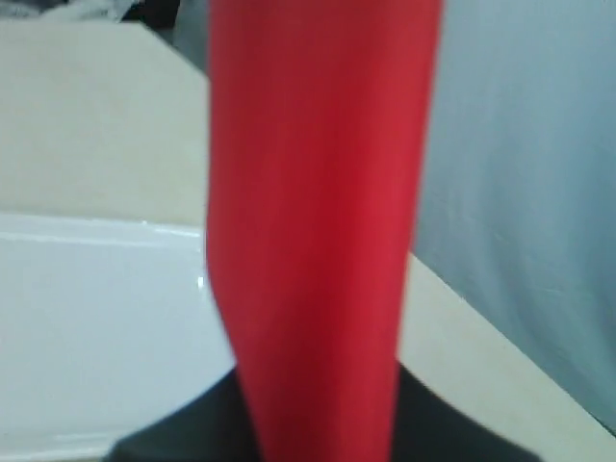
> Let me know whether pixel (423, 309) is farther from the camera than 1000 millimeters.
no
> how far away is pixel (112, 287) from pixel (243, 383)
A straight line from pixel (243, 383) to pixel (112, 287) would be 348 millimeters long.
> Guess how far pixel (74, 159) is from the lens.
Pixel (74, 159) lies at roughly 497 millimeters from the camera.
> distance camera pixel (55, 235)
Pixel (55, 235) sits 407 millimeters from the camera.
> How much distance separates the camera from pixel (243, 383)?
Along the camera's viewing axis, pixel (243, 383) is 77 millimeters out.
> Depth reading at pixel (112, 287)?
From where the picture was taken, pixel (112, 287) is about 390 millimeters away.
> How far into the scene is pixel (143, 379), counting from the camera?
The depth at pixel (143, 379) is 339 millimeters.
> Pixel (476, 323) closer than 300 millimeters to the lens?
no
